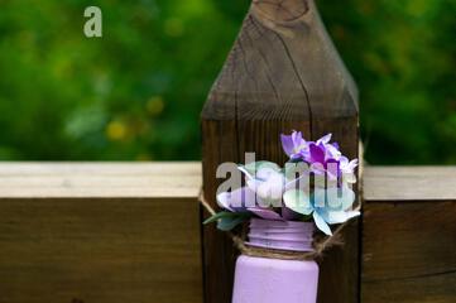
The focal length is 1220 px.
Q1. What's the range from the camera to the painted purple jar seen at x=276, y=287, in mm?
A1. Around 803 millimetres

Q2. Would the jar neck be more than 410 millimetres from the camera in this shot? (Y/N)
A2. Y

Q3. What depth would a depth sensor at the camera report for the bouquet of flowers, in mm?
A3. Around 798 millimetres

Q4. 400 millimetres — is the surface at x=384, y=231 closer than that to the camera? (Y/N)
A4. N

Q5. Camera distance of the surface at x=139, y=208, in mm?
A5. Around 868 millimetres

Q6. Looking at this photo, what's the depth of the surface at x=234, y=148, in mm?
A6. Around 836 millimetres

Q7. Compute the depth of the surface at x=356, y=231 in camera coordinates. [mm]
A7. Around 853 millimetres

